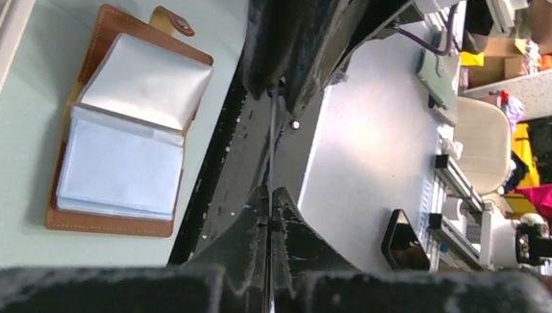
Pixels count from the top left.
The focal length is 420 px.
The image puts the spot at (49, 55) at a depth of 27.5 centimeters.
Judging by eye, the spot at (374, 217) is 60.7 centimeters from the camera.
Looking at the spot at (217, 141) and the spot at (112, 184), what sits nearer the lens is the spot at (112, 184).
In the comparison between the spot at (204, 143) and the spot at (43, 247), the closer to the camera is the spot at (43, 247).
